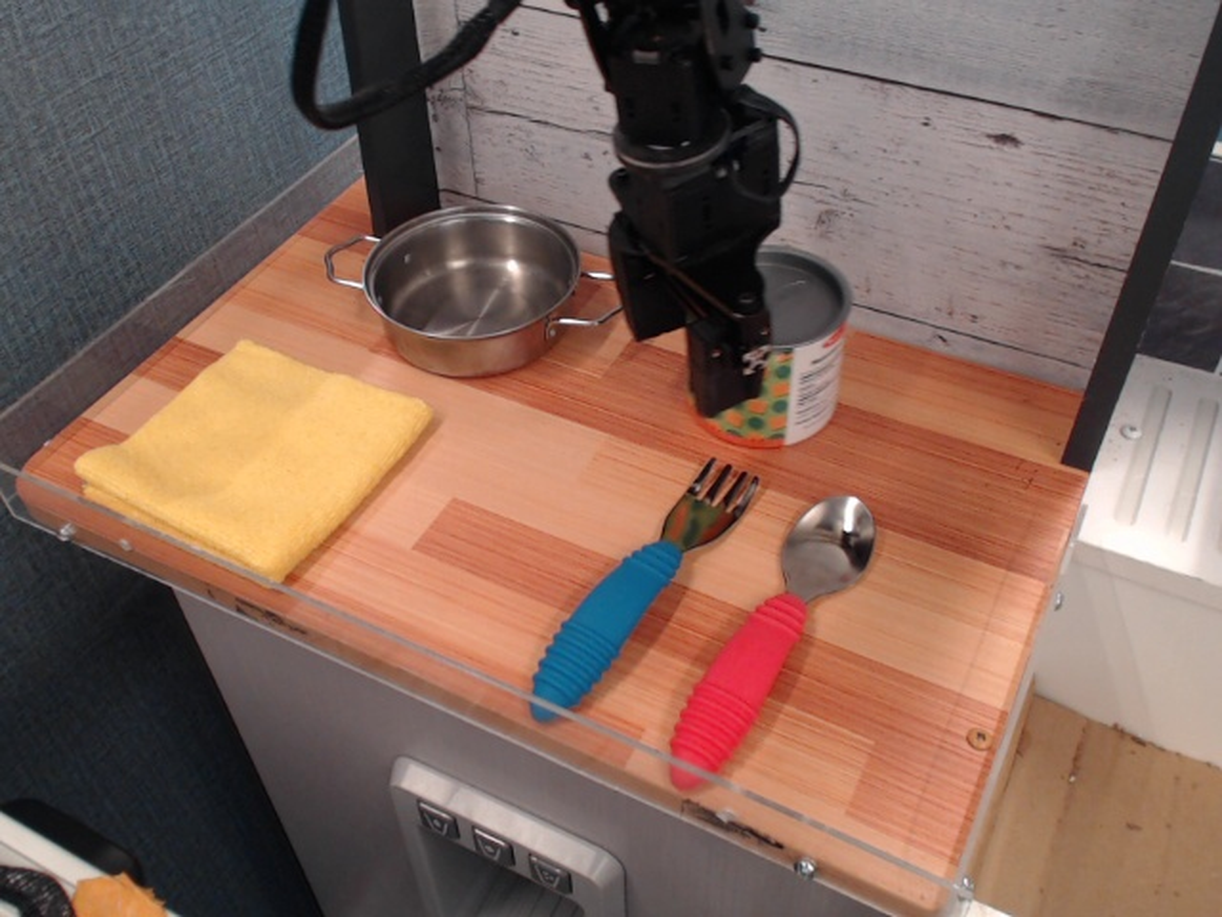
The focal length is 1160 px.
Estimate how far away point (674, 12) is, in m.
0.373
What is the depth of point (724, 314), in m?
0.408
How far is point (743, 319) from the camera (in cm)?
39.8
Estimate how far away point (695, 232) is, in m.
0.407
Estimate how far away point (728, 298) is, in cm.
39.7
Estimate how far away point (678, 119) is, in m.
0.374
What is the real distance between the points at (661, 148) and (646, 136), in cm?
0.6
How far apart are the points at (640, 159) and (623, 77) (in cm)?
2.6
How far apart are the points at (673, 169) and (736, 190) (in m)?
0.033
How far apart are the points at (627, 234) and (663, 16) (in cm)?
9.7
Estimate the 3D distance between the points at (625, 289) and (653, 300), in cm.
1.5
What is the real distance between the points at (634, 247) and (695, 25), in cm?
10.4
